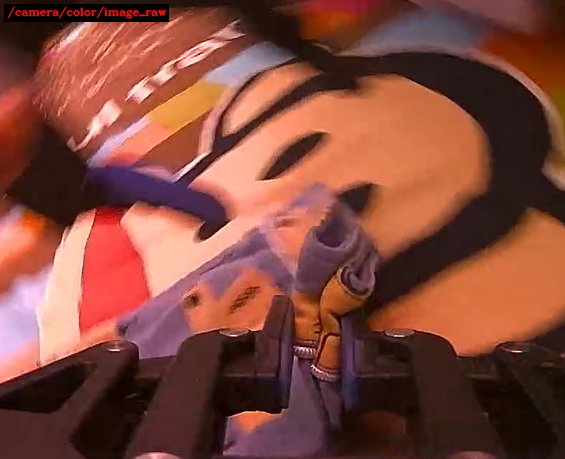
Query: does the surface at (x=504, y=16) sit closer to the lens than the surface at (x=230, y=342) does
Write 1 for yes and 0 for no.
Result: 0
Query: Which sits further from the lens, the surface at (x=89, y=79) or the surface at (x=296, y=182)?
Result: surface at (x=89, y=79)
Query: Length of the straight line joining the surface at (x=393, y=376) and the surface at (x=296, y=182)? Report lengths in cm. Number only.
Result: 22.1
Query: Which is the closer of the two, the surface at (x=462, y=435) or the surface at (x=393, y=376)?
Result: surface at (x=462, y=435)
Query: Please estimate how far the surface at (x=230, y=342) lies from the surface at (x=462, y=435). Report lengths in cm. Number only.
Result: 4.9
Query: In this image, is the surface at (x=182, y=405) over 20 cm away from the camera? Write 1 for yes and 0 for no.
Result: 0
